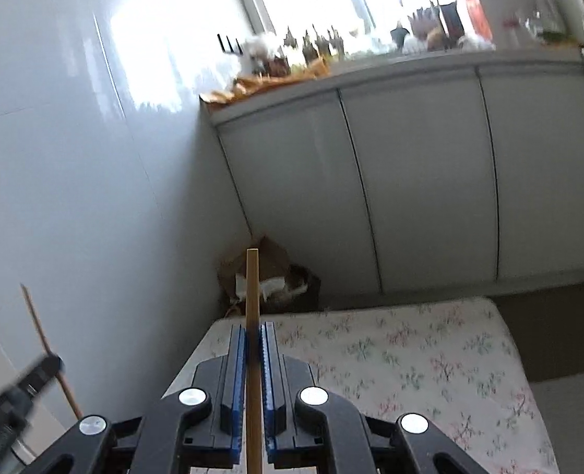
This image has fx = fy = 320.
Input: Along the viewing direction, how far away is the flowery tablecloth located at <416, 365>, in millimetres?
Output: 437 mm.
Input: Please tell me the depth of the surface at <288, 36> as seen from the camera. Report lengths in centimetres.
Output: 128.2 cm.
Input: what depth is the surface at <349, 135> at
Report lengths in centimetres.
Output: 85.2 cm.
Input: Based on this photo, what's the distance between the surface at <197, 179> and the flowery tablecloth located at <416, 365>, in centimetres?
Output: 70.4 cm.
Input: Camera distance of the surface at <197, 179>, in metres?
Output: 0.849 m.
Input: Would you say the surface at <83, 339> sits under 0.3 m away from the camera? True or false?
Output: False.
